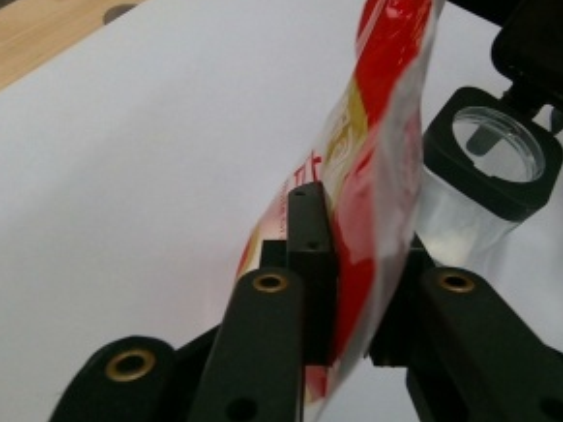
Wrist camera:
From the camera's point of view, which is nearer: the jar @ (x=484, y=177) or the spot at (x=80, y=62)? Answer in a sentence.

Between the jar @ (x=484, y=177) and the spot at (x=80, y=62), the one more in the foreground is the jar @ (x=484, y=177).

Let me know the depth of the spot at (x=461, y=285). Use inches. Answer in a sentence.

The camera sees the spot at (x=461, y=285) at a depth of 2.9 inches.

Find the depth of the spot at (x=78, y=33). Use inches. Answer in a sentence.

Relative to the camera, the spot at (x=78, y=33) sits at a depth of 13.8 inches.

Could you estimate how far the spot at (x=188, y=225) is from the camera in inches? Answer in a sentence.

Seen from the camera, the spot at (x=188, y=225) lies at a depth of 10.1 inches.

